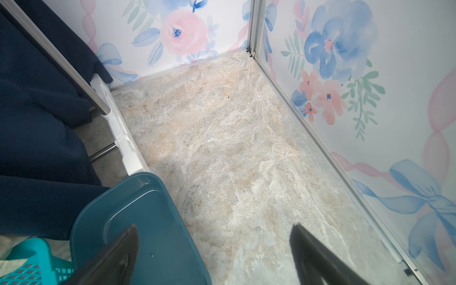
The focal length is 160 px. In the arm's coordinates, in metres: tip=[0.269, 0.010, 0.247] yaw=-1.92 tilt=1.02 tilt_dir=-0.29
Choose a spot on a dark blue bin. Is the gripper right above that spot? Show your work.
Dark blue bin: pixel (136, 202)
Going straight down, the gripper lands at: (229, 244)
Gap right in the picture: about -0.191 m
Gap up in the picture: about 0.069 m
Picture right, in the arm's axes = (cos(yaw), sin(yaw)) = (cos(-1.92), sin(-1.92)) = (-0.342, -0.940)
Picture up, in the arm's axes = (-sin(yaw), cos(yaw)) = (0.940, -0.342)
Move = gap right * picture right + gap up * picture up = -0.191 * (-0.342, -0.940) + 0.069 * (0.940, -0.342) = (0.130, 0.156) m
New position = tip + move = (0.269, 0.010) + (0.130, 0.156) = (0.399, 0.166) m
Distance to move = sqrt(0.130^2 + 0.156^2) = 0.203 m
Lined up (within 0.02 m)? 0.203 >= 0.02, so no
